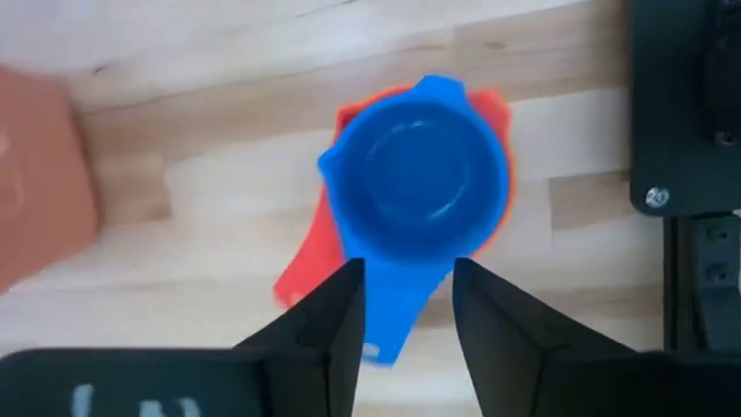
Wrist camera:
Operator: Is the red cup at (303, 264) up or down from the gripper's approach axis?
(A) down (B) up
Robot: A
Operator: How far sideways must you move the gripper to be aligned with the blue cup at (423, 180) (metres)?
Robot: 0.010 metres right
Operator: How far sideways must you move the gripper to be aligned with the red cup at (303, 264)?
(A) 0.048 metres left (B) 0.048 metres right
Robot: A
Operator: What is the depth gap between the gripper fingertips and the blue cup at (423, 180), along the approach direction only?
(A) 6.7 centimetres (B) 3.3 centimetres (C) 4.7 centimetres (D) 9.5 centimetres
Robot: A
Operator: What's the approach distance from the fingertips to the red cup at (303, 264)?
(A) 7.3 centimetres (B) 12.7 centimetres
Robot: A
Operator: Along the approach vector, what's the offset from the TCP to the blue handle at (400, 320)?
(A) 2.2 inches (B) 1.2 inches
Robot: A
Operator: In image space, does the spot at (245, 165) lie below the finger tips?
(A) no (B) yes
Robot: A
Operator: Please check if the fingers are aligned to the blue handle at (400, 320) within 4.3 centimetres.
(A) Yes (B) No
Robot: B
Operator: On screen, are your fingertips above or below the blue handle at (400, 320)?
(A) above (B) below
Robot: A
